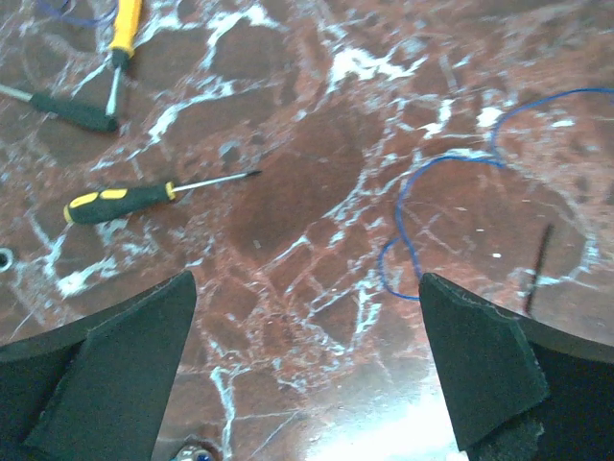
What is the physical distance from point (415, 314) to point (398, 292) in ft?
0.07

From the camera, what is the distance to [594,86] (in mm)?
333

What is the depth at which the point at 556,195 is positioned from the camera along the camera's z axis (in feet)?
1.05

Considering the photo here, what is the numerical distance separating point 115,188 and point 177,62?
0.13 metres

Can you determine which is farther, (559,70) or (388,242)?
(559,70)

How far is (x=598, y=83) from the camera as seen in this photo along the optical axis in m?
0.33

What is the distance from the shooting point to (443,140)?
32.6cm

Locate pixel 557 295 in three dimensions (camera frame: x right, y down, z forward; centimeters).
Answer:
(20.6, 5.2, 30.7)

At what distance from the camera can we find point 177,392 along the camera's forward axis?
0.30 metres

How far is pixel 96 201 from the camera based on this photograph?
295 mm

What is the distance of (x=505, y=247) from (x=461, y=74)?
15.8 centimetres

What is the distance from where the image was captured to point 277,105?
0.33 meters

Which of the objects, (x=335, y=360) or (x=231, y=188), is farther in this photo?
(x=231, y=188)

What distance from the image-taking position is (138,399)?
103 mm

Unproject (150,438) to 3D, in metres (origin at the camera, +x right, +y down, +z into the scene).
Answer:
(-0.047, 0.061, 0.109)

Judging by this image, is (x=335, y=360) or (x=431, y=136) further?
(x=431, y=136)

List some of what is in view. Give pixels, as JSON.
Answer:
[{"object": "zip tie", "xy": [537, 270]}]

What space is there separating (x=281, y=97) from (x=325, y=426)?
27.7 cm
